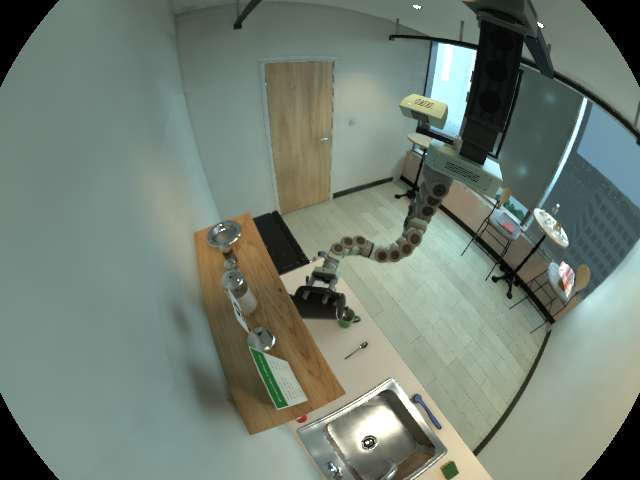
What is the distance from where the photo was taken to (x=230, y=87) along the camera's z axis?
1549 mm

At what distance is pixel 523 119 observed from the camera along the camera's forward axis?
1.413 m

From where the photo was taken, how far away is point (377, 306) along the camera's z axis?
2037 millimetres

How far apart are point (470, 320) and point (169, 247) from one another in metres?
2.622

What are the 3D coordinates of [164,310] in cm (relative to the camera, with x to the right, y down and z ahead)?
(-26.5, 12.0, 28.3)

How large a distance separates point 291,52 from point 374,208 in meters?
2.376

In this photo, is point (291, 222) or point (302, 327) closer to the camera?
point (302, 327)

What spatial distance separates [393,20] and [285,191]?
2.775 m

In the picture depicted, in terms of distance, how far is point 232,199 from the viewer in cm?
241.5

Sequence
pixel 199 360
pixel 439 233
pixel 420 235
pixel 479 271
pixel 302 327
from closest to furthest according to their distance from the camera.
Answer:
pixel 199 360, pixel 302 327, pixel 420 235, pixel 479 271, pixel 439 233

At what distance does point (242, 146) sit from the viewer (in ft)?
6.712

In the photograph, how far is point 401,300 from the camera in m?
2.073

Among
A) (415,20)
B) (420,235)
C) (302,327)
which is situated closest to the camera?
(302,327)

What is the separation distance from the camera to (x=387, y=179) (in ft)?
11.748

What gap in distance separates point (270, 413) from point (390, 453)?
34.92 inches

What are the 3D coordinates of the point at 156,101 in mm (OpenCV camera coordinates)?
(-588, -498, 492)

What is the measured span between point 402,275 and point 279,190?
184.4cm

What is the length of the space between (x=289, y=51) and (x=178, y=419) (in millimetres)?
2517

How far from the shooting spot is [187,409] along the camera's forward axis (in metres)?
0.189

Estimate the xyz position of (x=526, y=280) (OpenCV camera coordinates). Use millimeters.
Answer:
(2896, 568, 1959)

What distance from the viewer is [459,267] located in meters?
2.344

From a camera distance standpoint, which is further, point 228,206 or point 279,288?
point 228,206

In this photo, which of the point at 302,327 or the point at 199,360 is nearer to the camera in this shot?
the point at 199,360
